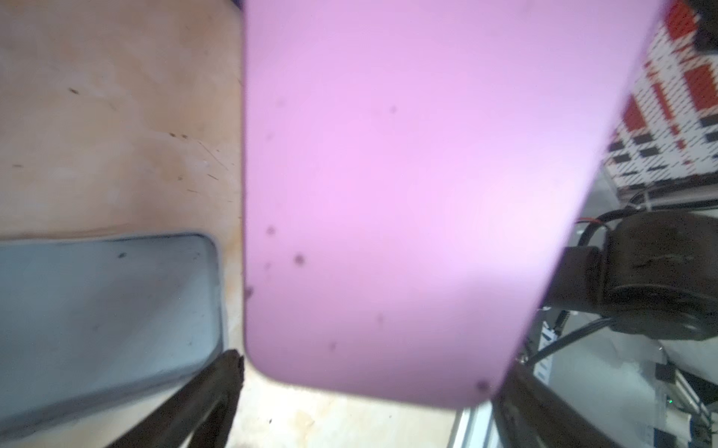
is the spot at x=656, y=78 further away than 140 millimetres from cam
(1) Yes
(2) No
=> 1
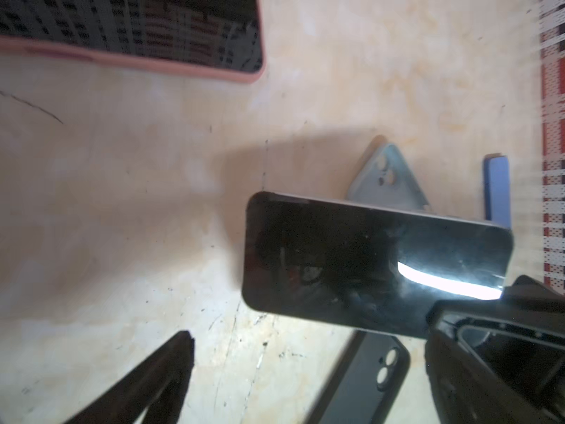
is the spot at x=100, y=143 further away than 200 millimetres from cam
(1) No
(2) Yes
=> 1
